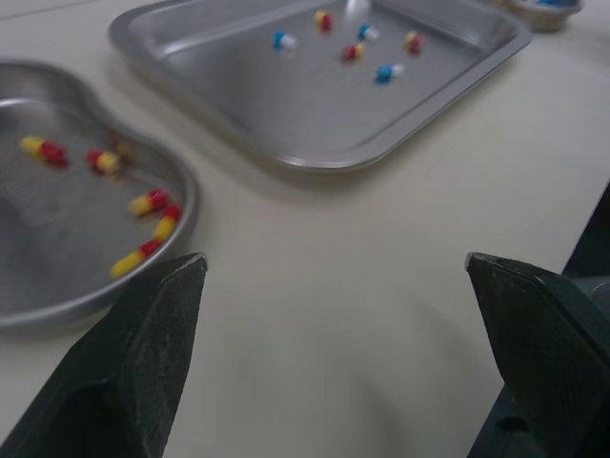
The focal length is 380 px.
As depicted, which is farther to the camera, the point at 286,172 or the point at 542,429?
the point at 286,172

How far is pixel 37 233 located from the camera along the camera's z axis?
162 millimetres

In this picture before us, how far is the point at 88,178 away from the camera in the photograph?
0.606 ft

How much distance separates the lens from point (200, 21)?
0.29 metres

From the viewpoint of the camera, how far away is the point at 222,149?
8.20 inches

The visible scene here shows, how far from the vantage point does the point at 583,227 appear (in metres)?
0.21

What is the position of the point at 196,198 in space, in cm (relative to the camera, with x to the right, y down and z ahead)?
(-4.7, -1.3, 15.9)

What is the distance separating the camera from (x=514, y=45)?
299mm

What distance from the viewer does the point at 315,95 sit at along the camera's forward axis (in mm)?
260

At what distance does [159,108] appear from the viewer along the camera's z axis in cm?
22.7

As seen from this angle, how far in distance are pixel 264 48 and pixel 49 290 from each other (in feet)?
0.78

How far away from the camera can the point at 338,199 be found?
7.75 inches

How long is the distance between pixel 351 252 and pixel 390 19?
0.960 ft

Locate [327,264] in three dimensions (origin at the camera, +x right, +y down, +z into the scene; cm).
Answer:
(0.9, 1.6, 17.1)

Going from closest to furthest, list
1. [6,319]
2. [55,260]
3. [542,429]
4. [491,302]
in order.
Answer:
[542,429] → [491,302] → [6,319] → [55,260]

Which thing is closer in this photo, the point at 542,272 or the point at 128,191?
the point at 542,272

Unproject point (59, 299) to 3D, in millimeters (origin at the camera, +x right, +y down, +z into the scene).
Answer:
(-96, 26, 143)

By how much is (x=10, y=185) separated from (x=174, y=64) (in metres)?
0.14

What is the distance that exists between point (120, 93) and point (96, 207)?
0.10 metres

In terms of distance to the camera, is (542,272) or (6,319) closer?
(542,272)

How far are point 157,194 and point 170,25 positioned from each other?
0.17m

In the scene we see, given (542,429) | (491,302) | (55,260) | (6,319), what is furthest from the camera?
(55,260)

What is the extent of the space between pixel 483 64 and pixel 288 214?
0.646 feet
